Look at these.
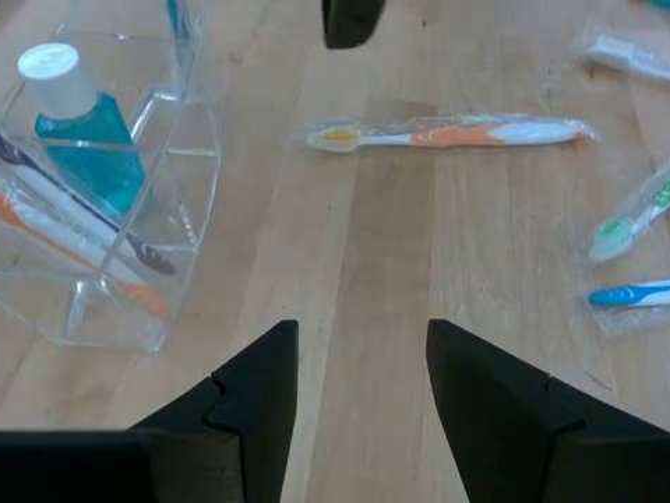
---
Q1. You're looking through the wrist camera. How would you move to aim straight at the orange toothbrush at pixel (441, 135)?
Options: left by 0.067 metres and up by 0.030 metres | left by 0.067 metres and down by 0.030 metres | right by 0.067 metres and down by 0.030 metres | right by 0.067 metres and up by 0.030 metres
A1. right by 0.067 metres and up by 0.030 metres

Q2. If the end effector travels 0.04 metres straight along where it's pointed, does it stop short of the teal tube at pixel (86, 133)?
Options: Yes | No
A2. Yes

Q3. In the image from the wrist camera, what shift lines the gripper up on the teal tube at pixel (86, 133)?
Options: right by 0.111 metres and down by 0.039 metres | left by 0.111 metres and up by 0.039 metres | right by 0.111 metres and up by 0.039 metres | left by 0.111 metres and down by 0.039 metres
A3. left by 0.111 metres and up by 0.039 metres

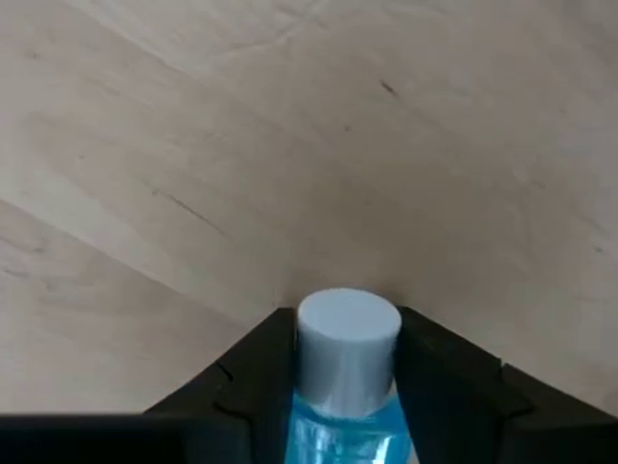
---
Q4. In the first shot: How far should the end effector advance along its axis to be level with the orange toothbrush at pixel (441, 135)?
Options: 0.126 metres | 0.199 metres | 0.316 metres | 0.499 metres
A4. 0.199 metres

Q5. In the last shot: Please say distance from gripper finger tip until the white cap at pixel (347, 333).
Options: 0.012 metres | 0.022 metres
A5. 0.022 metres

